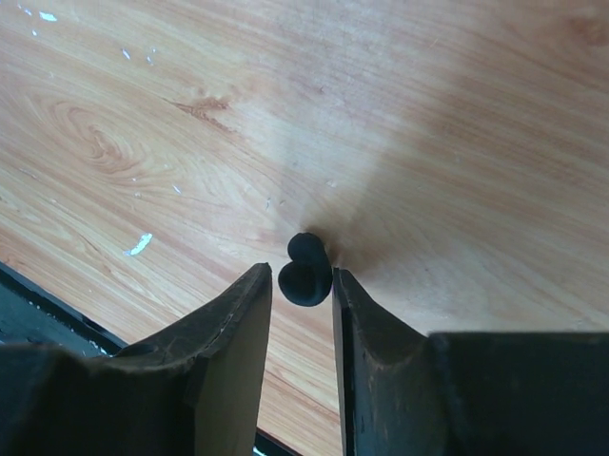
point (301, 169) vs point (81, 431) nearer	point (81, 431)
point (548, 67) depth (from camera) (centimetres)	9
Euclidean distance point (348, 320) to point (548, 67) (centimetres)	7
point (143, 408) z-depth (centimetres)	5
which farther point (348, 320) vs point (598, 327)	point (598, 327)
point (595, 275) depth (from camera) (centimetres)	11
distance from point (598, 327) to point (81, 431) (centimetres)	13
